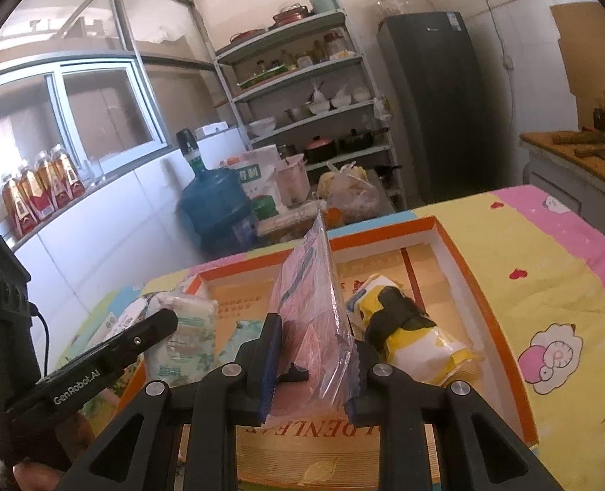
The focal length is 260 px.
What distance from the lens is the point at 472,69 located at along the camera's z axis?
107.0cm

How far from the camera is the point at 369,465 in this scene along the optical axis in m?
0.101

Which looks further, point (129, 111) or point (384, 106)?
point (384, 106)

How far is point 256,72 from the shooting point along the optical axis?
5.721ft

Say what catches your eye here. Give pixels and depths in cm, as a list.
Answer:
- orange tray [472,289]: 15.5 cm
- yellow-and-white pack [410,340]: 12.9 cm

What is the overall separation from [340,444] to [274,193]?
1.239 meters

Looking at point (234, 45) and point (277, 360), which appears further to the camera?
point (234, 45)

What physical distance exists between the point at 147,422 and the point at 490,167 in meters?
2.048

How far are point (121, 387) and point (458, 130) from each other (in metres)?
1.900

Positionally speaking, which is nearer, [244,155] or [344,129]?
[244,155]

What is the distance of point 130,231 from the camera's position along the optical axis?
0.697 meters

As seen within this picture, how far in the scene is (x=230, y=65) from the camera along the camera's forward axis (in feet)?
5.534

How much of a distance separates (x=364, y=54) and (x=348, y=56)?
5.00 inches

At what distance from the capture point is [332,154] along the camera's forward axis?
1.808 metres

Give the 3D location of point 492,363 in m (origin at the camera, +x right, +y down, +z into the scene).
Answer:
(0.117, 0.072, 0.114)

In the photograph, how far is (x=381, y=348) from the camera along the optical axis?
14.3 centimetres

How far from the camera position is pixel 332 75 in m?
1.678

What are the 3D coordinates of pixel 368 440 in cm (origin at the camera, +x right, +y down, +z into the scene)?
(3.8, 11.5, 11.5)
